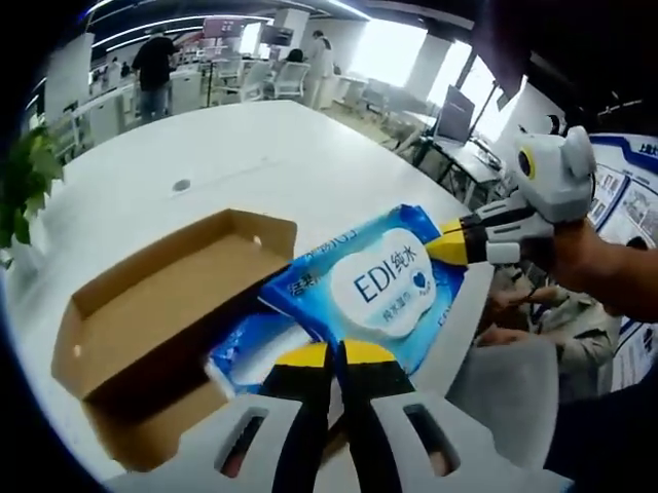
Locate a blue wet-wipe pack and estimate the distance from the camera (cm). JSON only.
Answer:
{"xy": [376, 293], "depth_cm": 14.2}

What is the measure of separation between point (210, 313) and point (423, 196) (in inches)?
23.29

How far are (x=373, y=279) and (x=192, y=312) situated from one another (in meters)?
0.157

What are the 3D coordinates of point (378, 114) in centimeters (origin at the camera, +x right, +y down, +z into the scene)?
(86.4, -270.8, 387.2)

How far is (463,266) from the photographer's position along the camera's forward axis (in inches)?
7.77

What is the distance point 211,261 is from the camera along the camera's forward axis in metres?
0.236

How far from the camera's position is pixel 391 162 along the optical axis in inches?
26.77

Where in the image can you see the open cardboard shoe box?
[153, 309]

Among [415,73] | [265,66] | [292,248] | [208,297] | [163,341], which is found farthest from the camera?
[415,73]

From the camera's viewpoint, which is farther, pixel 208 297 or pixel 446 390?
pixel 446 390

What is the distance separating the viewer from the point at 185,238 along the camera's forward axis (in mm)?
249

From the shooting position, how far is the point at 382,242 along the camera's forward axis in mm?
171

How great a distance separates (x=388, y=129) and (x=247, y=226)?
99.29 inches

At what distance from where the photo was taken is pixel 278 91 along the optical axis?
2259mm

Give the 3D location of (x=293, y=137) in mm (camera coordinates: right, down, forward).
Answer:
(-139, -342, 619)

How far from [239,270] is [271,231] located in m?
0.058

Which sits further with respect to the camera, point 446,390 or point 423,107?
point 423,107

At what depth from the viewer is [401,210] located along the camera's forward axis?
201 mm

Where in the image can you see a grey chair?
(509,394)

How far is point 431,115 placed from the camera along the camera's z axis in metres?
3.394
